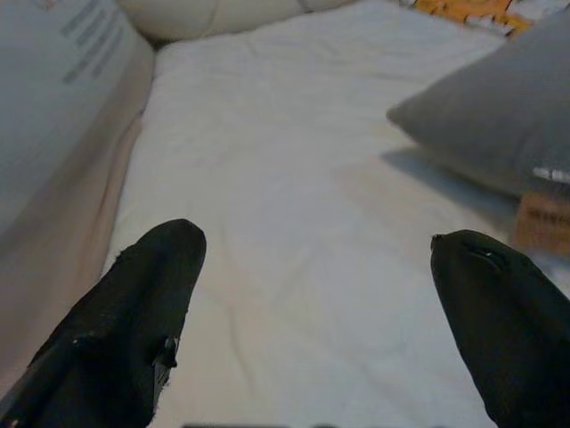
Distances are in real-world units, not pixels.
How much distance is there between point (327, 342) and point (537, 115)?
236 mm

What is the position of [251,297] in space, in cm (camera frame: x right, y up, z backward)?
(-3.4, -7.5, -33.2)

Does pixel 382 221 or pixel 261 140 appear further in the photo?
pixel 261 140

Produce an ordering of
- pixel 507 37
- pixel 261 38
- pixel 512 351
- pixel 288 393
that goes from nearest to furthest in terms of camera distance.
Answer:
pixel 512 351 → pixel 288 393 → pixel 507 37 → pixel 261 38

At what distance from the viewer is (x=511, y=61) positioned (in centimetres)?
30.6

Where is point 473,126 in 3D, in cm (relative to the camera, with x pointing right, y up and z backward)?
(16.0, 7.7, -31.6)

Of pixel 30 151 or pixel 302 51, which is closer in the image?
pixel 30 151

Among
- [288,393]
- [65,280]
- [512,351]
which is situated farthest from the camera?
[65,280]

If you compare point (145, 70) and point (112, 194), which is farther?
point (145, 70)

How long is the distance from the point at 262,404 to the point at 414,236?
8.16 inches

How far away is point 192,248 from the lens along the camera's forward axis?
0.315 feet

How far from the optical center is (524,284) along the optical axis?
0.07 metres

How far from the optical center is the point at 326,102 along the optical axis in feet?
1.99

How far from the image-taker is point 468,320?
3.23 inches

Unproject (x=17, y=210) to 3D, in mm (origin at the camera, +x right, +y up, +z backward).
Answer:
(-247, 4, -328)

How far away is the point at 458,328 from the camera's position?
0.284 feet

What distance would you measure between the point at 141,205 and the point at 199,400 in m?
0.27

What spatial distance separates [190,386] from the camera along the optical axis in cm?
28.1

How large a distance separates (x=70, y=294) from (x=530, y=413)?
38.6 cm

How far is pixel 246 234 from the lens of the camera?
393 millimetres

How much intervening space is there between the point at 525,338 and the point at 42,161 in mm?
433

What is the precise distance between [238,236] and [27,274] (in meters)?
0.19

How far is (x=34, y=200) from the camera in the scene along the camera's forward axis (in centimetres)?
34.9
